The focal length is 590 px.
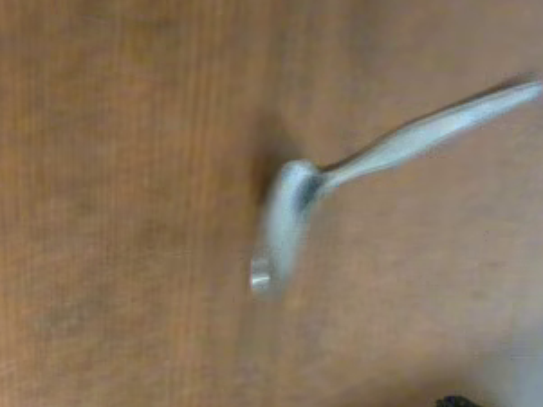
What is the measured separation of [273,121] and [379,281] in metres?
0.073

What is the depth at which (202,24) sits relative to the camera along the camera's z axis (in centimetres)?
11.5

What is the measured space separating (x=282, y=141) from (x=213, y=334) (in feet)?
0.160

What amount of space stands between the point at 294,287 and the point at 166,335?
4.0 cm

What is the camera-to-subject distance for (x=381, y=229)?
0.582ft

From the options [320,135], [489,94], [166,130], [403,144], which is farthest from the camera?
[489,94]

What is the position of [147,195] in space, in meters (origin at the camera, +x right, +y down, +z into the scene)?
(-0.025, -0.002, 0.116)

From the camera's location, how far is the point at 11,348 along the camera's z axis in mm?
104

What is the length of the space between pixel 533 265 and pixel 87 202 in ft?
0.683

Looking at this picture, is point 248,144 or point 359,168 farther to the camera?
point 359,168

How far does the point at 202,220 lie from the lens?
0.128m

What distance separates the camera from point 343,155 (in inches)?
6.13

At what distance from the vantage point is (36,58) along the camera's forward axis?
0.093m

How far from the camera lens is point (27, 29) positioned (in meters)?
0.091

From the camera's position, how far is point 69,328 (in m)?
0.112

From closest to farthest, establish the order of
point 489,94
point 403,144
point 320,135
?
point 320,135, point 403,144, point 489,94

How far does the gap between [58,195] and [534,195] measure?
192 mm

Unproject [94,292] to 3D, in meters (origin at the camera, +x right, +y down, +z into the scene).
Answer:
(-0.036, 0.018, 0.114)

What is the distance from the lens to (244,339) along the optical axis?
0.491 ft

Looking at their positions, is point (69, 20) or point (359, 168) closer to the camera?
point (69, 20)

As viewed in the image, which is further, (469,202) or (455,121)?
(469,202)

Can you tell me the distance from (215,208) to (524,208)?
14.9 centimetres

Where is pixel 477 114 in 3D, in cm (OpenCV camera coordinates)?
(6.1, -2.7, 19.3)
